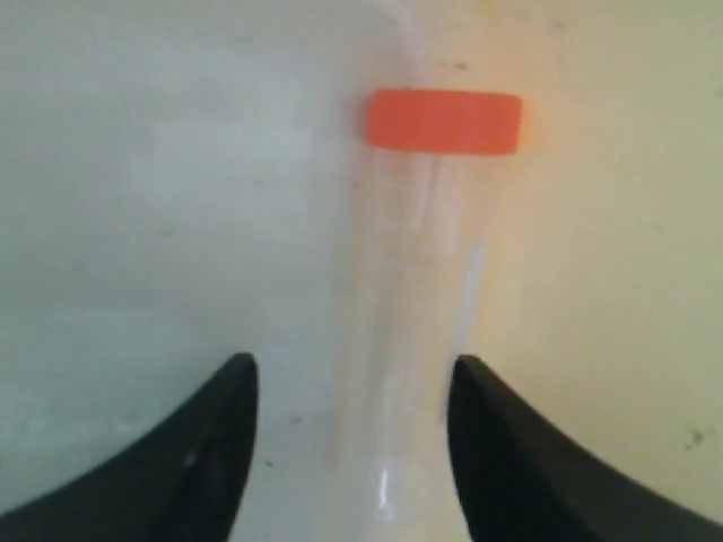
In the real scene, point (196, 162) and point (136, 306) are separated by 3.3 centimetres, point to point.
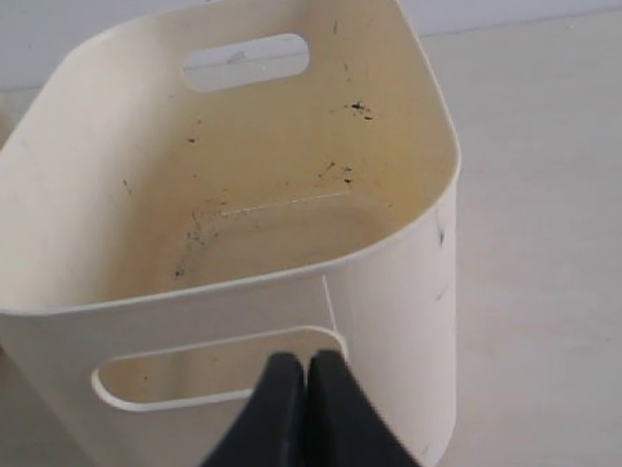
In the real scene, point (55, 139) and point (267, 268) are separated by 14.1 centimetres, point to point.
